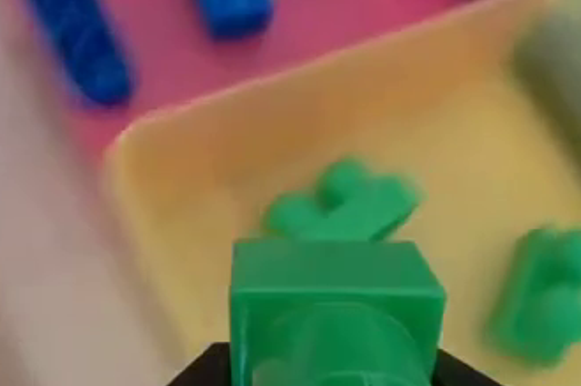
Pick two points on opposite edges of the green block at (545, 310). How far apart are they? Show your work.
Physical size ≈ 6.3 cm
Opposite edges: (528, 362), (574, 230)
Apparent size = √((574 - 528)² + (362 - 230)²) = 140 px
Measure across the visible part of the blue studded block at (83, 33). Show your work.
Physical size ≈ 2.6 cm
Opposite edges: (53, 47), (108, 23)
Apparent size = √((108 - 53)² + (47 - 23)²) = 60 px
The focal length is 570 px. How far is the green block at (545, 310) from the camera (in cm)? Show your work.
Depth = focal length × physical size / apparent size = 570 × 6.3 / 140 = 25.6 cm
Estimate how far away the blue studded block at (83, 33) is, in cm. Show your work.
Depth = focal length × physical size / apparent size = 570 × 2.6 / 60 = 24.7 cm
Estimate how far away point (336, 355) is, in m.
0.074
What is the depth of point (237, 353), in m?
0.086
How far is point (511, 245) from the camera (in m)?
0.288
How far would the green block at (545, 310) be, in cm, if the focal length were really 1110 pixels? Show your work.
Depth = focal length × physical size / apparent size = 1110 × 6.3 / 140 = 50.0 cm
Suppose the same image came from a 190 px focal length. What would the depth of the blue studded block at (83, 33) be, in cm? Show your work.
Depth = focal length × physical size / apparent size = 190 × 2.6 / 60 = 8.2 cm
